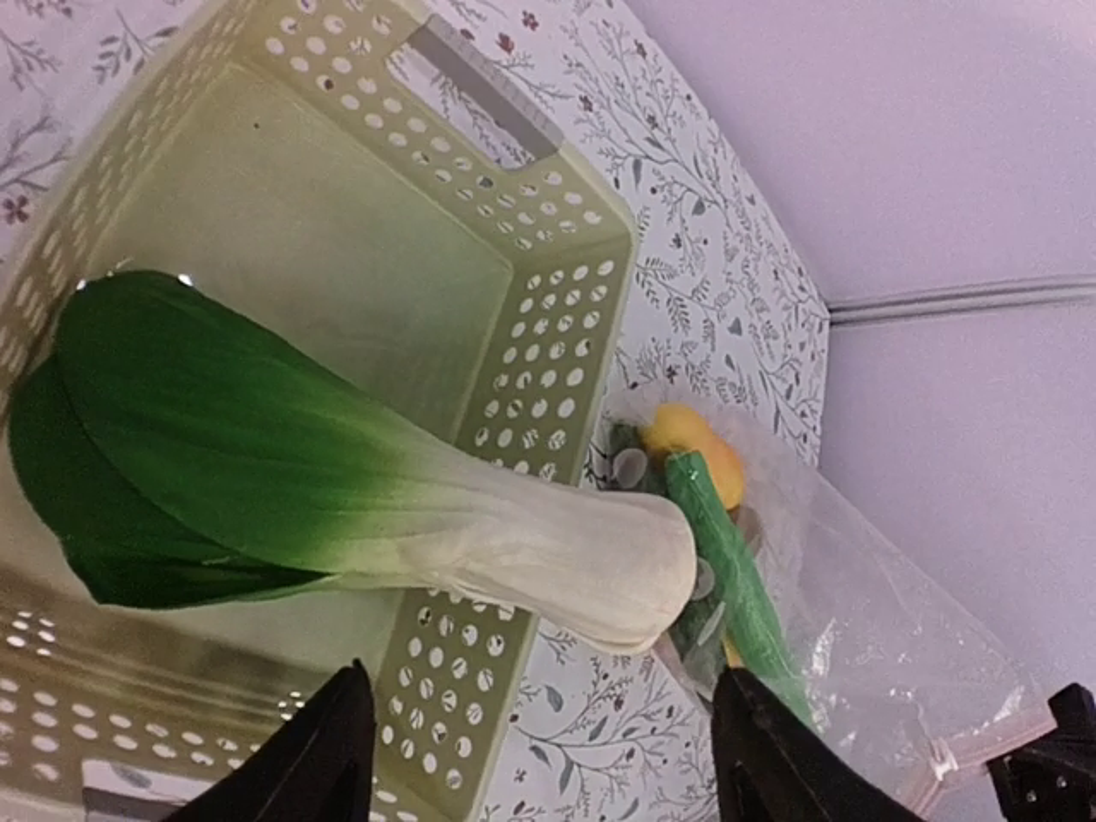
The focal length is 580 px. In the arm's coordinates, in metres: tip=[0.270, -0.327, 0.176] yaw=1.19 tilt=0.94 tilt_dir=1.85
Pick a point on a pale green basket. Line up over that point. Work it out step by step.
Pale green basket: at (264, 166)
Where the gripper would land: (311, 593)
Error right in the image: about 0.001 m
Error up in the image: about 0.163 m
Image right, in the arm's axes = (cos(yaw), sin(yaw)) = (cos(1.19), sin(1.19)) = (0.372, 0.928)
Image up, in the arm's axes = (-sin(yaw), cos(yaw)) = (-0.928, 0.372)
Move = error right * image right + error up * image up = 0.001 * (0.372, 0.928) + 0.163 * (-0.928, 0.372) = (-0.151, 0.062) m
New position = tip + move = (0.270, -0.327) + (-0.151, 0.062) = (0.119, -0.265) m
Distance to move = sqrt((-0.151)^2 + 0.062^2) = 0.163 m
Lined up before moving (within 0.02 m)? 0.163 >= 0.02, so no
